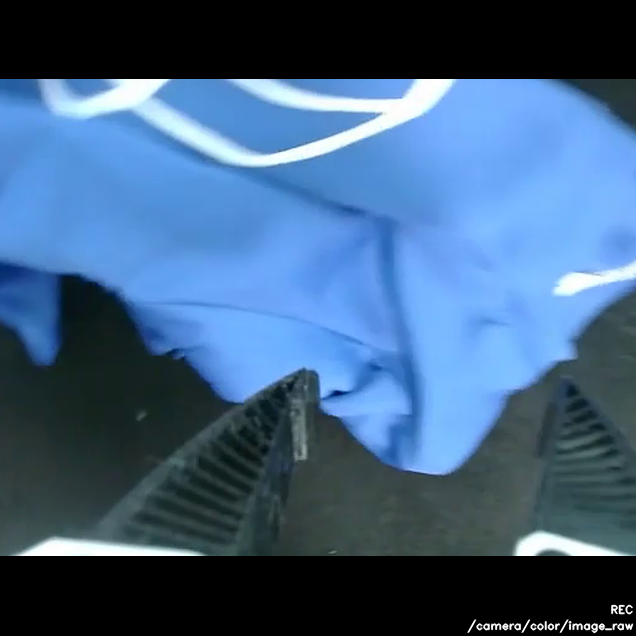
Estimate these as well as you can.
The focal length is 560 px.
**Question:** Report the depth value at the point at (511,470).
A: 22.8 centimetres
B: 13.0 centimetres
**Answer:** A

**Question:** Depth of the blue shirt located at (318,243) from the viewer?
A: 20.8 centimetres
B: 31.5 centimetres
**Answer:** A

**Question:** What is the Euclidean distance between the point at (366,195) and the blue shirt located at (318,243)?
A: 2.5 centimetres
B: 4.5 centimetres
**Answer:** A

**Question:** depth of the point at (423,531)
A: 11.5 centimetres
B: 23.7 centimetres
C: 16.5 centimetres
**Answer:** B

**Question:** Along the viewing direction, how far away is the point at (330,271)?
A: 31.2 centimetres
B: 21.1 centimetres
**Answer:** B

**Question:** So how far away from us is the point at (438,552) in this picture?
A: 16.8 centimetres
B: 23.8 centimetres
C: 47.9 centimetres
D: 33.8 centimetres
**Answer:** B

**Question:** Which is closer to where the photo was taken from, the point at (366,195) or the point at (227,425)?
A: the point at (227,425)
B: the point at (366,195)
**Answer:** A

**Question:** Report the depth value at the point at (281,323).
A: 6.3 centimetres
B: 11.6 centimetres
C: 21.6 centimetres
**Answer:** C

